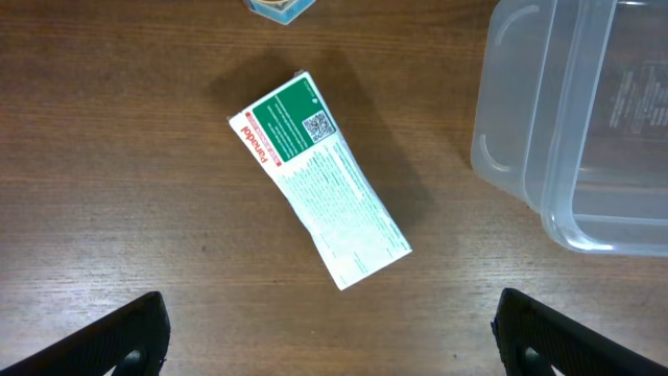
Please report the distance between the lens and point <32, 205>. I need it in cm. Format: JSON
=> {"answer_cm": 21.6}
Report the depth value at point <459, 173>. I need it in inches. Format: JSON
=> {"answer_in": 8.9}
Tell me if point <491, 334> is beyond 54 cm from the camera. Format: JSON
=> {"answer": false}
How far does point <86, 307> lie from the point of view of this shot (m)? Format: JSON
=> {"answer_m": 0.233}
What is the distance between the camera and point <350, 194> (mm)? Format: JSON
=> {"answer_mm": 193}
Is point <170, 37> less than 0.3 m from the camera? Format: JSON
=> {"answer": true}
